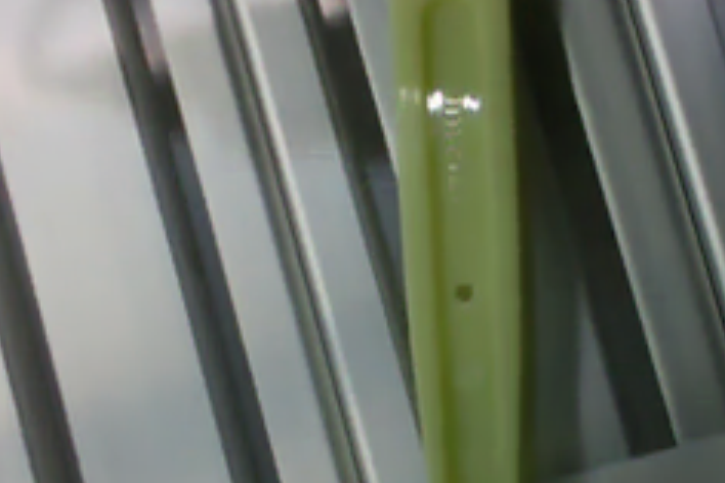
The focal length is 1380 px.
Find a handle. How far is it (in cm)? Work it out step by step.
Position in the image: (462, 266)
Edges: (406, 285), (522, 279)
Apparent size = sqrt((522 - 406)^2 + (285 - 279)^2) = 116 px
Real size ≈ 2.3 cm
Depth = focal length * real size / apparent size = 1380 * 2.3 / 116 = 27.4 cm
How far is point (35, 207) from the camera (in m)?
0.289
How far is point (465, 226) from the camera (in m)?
0.272
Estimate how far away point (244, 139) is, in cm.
28.5
